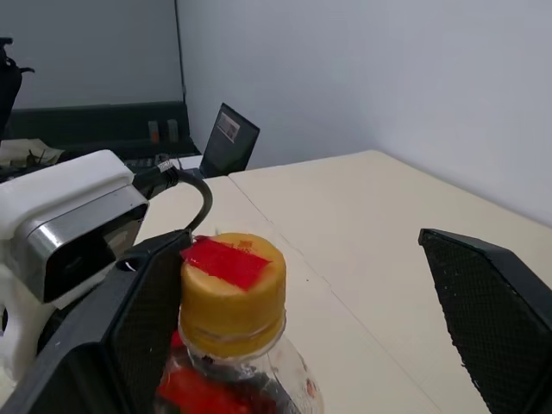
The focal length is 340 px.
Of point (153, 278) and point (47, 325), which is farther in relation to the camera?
point (47, 325)

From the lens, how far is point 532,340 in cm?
6.0

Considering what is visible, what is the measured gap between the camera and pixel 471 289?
78 mm

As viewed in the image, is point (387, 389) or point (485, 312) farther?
point (387, 389)

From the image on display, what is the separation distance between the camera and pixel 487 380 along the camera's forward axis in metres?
0.073

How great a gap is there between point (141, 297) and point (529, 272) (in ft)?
0.258

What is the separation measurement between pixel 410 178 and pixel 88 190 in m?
0.695

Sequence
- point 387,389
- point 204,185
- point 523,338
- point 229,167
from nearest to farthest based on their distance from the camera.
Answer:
point 523,338, point 204,185, point 387,389, point 229,167

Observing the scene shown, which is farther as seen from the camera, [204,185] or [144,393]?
[204,185]

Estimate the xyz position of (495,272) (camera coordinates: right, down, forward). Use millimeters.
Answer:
(46, 13, 70)

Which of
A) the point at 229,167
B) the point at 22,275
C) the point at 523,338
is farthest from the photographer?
the point at 229,167

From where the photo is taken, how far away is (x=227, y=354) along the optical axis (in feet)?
0.289

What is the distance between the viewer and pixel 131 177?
13.0cm

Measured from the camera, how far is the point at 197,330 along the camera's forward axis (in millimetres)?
87

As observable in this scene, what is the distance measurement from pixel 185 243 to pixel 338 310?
324mm

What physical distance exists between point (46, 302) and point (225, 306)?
7.3cm

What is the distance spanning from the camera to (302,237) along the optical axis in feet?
1.665

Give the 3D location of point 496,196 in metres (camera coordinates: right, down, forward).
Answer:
(0.412, -0.022, 0.623)

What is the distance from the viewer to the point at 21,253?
0.106 meters

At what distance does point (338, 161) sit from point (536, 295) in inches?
29.22

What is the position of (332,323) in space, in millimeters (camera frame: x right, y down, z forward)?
(64, 123, 362)

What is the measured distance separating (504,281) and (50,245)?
12.0cm

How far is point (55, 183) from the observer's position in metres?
0.114
